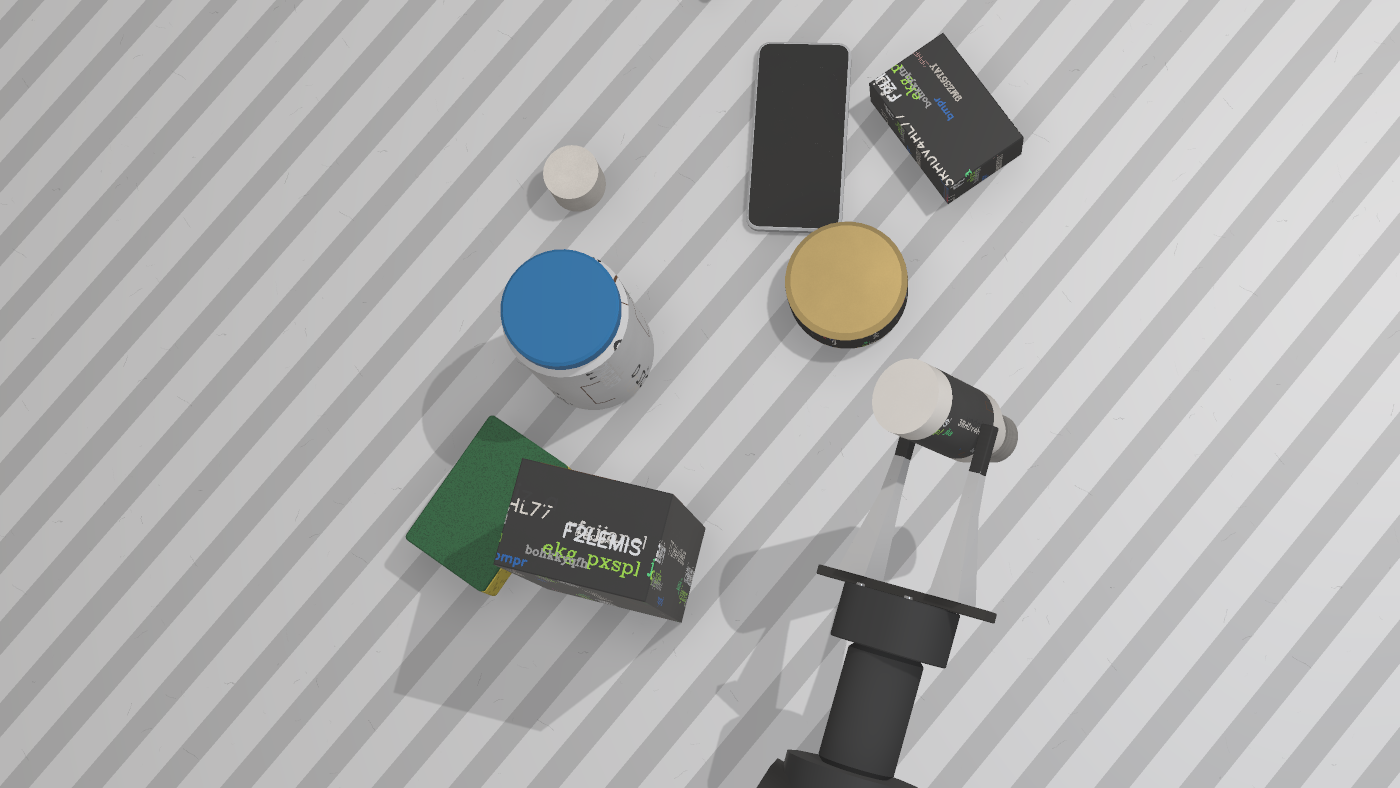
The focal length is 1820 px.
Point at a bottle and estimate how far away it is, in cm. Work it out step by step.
Pixel: (939, 411)
Edges: (929, 448), (962, 382)
Size in pixels = sqrt((962 - 929)^2 + (448 - 382)^2) = 74 px
Real size: about 4.2 cm
Depth = focal length * real size / size in pixels = 1820 * 4.2 / 74 = 103.3 cm
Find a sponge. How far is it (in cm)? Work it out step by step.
Pixel: (476, 505)
Edges: (448, 569), (535, 444)
Size in pixels = sqrt((535 - 448)^2 + (569 - 444)^2) = 152 px
Real size: about 10.4 cm
Depth = focal length * real size / size in pixels = 1820 * 10.4 / 152 = 124.5 cm
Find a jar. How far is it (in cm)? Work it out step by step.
Pixel: (577, 329)
Edges: (533, 373), (622, 284)
Size in pixels = sqrt((622 - 533)^2 + (373 - 284)^2) = 126 px
Real size: about 8.3 cm
Depth = focal length * real size / size in pixels = 1820 * 8.3 / 126 = 119.9 cm
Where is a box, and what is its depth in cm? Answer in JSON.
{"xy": [601, 540], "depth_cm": 111.2}
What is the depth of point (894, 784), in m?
1.044
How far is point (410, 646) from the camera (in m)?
1.283
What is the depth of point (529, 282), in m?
1.179
